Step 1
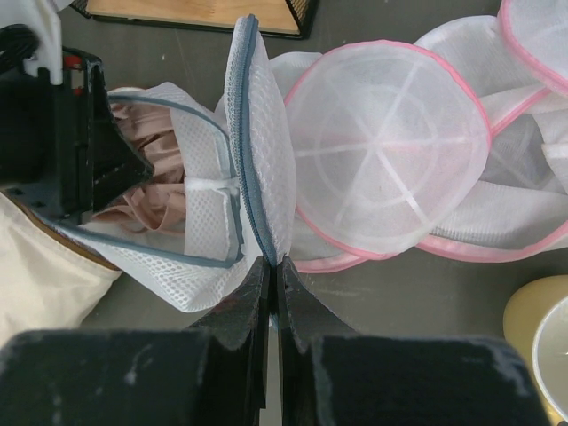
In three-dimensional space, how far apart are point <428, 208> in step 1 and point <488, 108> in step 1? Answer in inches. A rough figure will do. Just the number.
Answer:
3
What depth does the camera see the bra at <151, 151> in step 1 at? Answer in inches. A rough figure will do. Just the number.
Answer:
11
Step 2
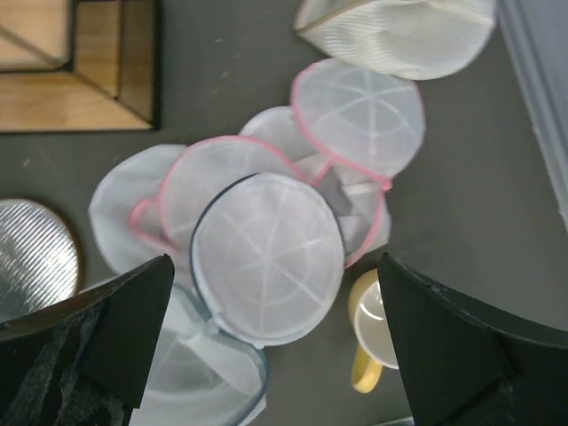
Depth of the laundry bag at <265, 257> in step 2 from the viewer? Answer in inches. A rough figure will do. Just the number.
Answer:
13
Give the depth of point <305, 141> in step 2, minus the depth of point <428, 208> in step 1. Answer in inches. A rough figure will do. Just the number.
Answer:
5
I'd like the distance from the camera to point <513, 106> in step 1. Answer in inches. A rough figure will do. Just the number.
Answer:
10
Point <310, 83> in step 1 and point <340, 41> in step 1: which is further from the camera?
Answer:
point <340, 41> in step 1
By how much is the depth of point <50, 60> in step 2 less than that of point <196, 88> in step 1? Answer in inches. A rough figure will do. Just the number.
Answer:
5
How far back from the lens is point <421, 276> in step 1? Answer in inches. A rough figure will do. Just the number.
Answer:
11
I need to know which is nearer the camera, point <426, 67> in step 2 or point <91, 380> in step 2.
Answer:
point <91, 380> in step 2
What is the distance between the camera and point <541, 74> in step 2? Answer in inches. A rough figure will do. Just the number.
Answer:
15
